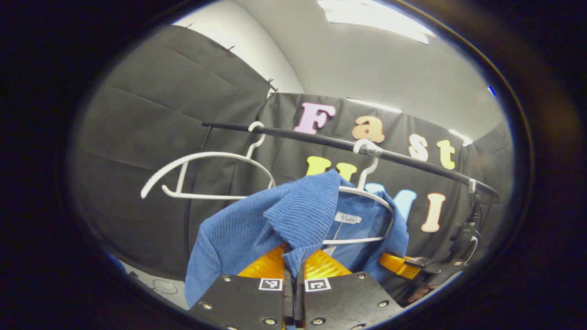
> need distance the jacket seen at [257, 224] to the point at [223, 185]
923 millimeters
> The black rail seen at [321, 140] — depth?
257 millimeters
> Compared with the jacket seen at [257, 224], is the point at [341, 233] closer to the camera? True or false?
false
> camera to the point at [204, 90] distance pls
701 millimeters
> How far is the point at [204, 90] to the point at [344, 123]?
1012 millimeters
> When you look at this photo, can you tell me which of the two, the point at [240, 178] or the point at [353, 180], is positioned farther away from the camera that took it?
the point at [240, 178]
